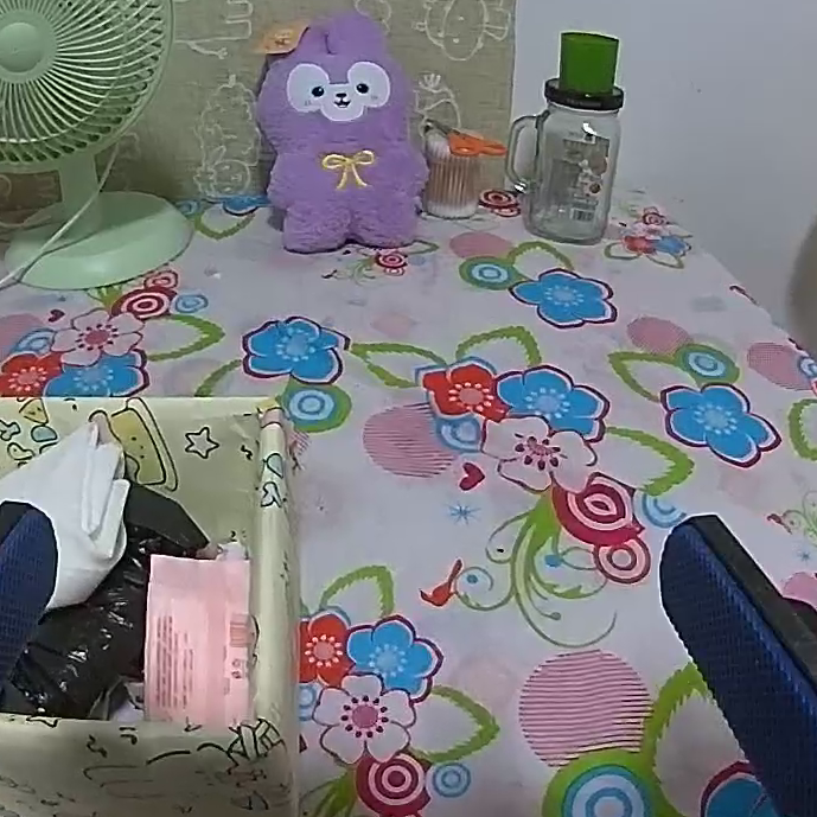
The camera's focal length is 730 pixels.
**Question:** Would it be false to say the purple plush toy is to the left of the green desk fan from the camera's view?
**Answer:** Yes

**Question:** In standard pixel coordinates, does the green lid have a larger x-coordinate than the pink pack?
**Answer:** Yes

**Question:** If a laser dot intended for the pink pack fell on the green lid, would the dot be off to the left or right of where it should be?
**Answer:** Right

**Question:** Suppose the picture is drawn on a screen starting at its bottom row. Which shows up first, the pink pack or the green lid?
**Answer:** The pink pack

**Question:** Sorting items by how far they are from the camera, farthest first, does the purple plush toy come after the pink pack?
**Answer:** No

